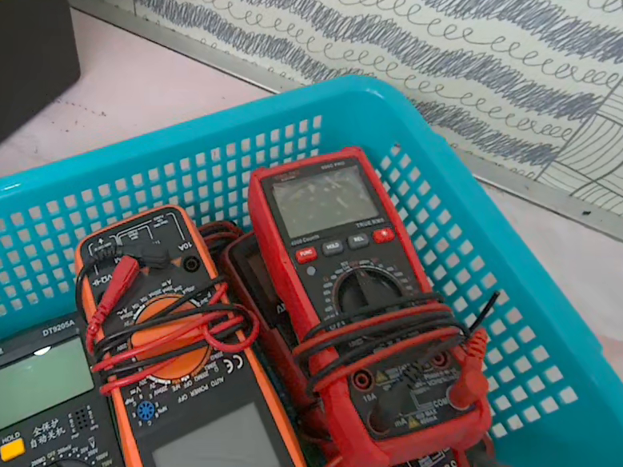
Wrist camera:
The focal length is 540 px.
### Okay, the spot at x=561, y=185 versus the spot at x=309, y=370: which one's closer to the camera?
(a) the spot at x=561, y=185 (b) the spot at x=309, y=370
b

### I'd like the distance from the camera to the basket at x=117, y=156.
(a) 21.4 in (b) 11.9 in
b

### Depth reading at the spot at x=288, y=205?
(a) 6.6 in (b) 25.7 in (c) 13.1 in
c

